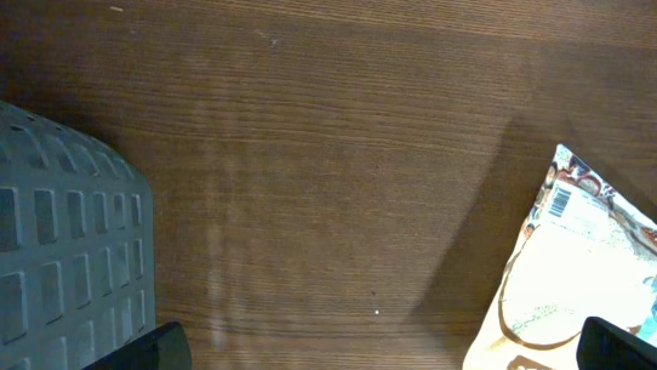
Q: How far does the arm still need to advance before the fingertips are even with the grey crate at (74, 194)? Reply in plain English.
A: The grey crate is 0.122 m ahead.
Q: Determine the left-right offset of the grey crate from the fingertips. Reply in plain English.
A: 0.171 m to the left, roughly.
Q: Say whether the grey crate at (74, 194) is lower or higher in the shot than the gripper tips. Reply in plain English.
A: In the shot, the grey crate at (74, 194) appears higher than the gripper tips.
